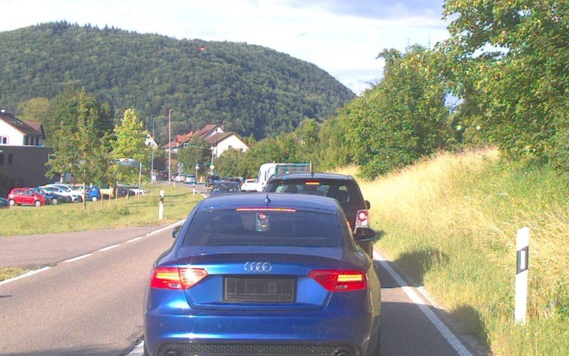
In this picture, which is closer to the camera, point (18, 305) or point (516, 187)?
point (18, 305)

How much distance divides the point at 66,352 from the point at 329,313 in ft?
9.71

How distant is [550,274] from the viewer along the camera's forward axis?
12513mm

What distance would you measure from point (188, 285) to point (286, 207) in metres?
1.14

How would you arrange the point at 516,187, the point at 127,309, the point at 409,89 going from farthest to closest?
the point at 409,89 → the point at 516,187 → the point at 127,309

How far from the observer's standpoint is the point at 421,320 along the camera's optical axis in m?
10.5

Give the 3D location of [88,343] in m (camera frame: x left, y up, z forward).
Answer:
(1.80, -1.45, 8.76)

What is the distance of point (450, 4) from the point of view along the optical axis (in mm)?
25193

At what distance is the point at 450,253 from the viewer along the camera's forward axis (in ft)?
54.0

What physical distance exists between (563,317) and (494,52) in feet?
61.0

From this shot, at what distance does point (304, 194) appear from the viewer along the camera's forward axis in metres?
7.75

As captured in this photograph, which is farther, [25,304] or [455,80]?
[455,80]

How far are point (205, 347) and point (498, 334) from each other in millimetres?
3549

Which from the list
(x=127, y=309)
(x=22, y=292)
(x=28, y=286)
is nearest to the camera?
(x=127, y=309)

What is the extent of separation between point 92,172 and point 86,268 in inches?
1726

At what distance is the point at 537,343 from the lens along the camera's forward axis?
7998mm

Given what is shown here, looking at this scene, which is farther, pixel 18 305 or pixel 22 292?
pixel 22 292

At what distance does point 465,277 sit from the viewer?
13.3 m

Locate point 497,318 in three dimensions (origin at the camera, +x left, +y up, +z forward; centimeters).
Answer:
(-219, -137, 951)

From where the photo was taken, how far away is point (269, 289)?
6.65m

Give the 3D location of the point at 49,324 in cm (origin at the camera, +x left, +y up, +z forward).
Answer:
(241, -144, 984)

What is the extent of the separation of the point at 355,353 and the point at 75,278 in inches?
347

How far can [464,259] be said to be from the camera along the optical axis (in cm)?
1543
